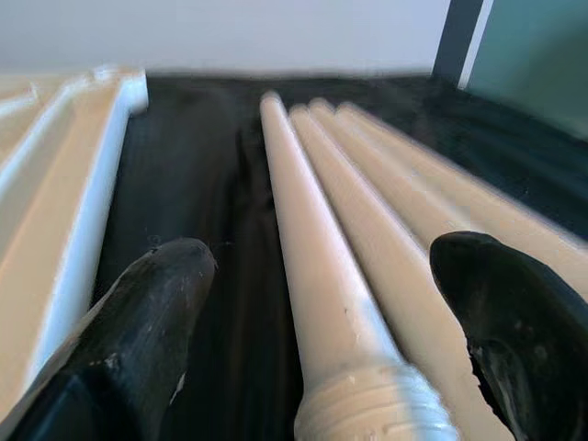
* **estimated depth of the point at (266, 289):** 0.217 m.
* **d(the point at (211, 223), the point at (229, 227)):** 0.013 m.
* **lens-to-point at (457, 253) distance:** 0.089 m.
